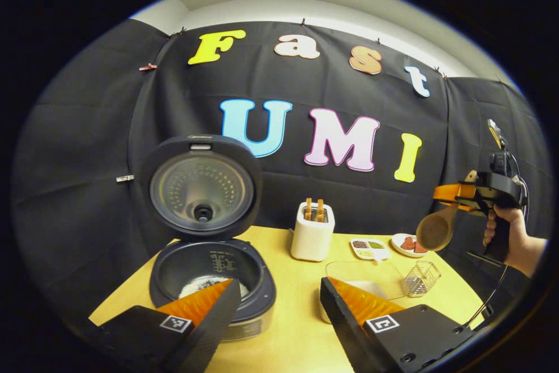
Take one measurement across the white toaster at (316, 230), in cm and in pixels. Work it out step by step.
True size ~ 11.9 cm
Edge pixels: (294, 226), (332, 233)
Size in the image = sqrt((332 - 294)**2 + (233 - 226)**2) = 39 px
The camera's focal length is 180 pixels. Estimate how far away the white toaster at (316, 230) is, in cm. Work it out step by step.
Depth = focal length * true size / size in the image = 180 * 11.9 / 39 = 54.9 cm
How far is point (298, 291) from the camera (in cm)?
42.7
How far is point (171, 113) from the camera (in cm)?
68.9
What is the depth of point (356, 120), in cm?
75.3
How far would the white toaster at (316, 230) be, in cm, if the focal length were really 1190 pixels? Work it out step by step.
Depth = focal length * true size / size in the image = 1190 * 11.9 / 39 = 363.1 cm
